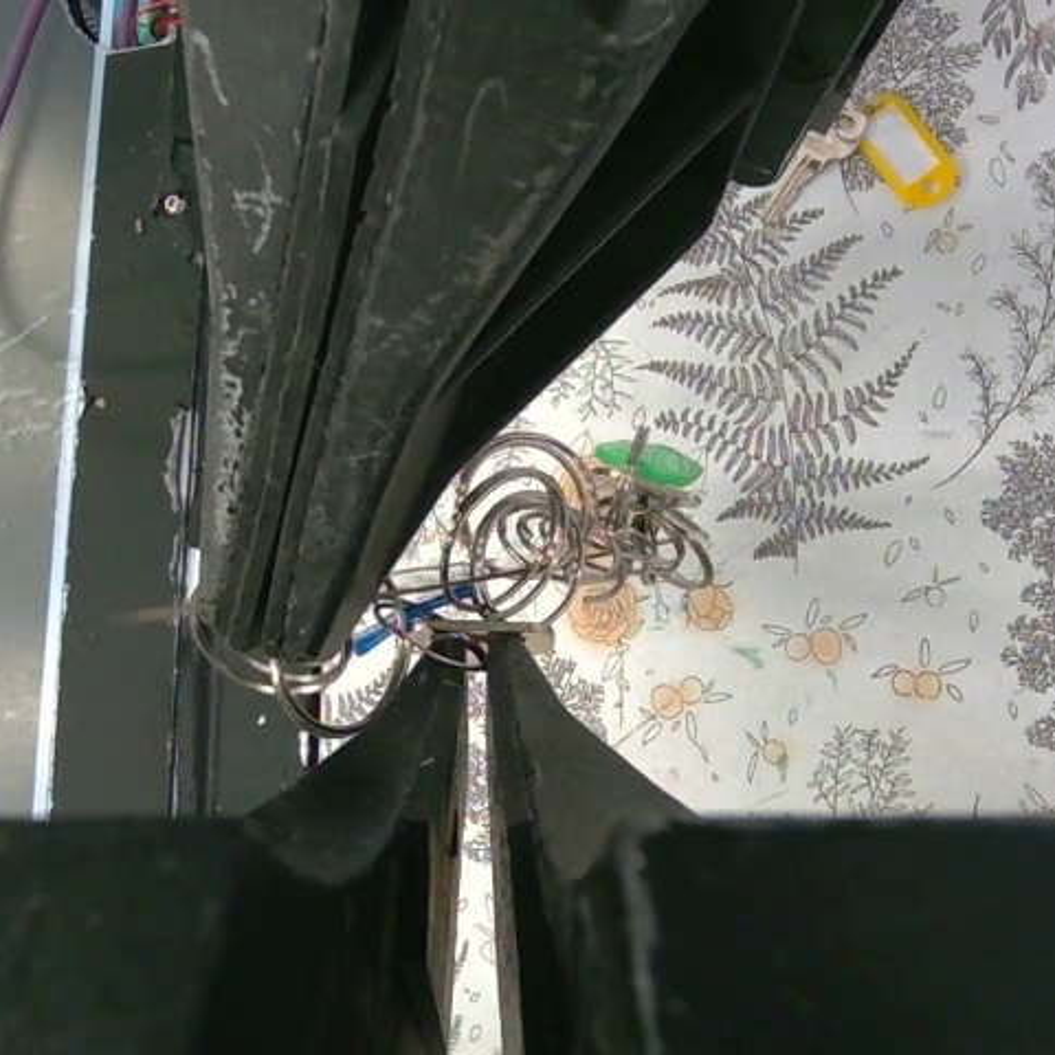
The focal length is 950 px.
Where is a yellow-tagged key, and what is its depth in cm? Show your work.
Pixel: (902, 148)
Endpoints: (869, 108), (941, 199)
Size in the image = sqrt((941 - 869)**2 + (199 - 108)**2) = 116 px
Real size ~ 4.4 cm
Depth = focal length * real size / size in the image = 950 * 4.4 / 116 = 36.0 cm
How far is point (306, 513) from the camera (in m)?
0.095
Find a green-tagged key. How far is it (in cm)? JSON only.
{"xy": [669, 471], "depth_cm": 36.6}
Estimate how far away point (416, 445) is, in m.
0.091
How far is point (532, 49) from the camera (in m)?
0.066
